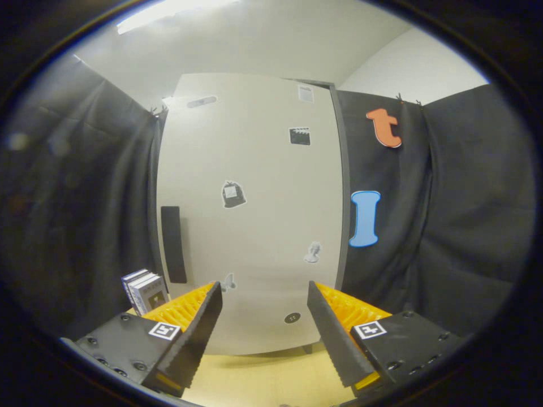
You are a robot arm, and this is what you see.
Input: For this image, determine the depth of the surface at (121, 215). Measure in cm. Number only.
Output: 76.4
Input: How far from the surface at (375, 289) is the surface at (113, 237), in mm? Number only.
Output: 1454
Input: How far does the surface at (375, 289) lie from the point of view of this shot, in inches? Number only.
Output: 32.3
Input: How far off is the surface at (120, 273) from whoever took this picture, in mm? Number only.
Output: 664
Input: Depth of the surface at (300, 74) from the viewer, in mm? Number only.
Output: 1698
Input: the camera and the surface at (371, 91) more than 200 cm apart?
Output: no
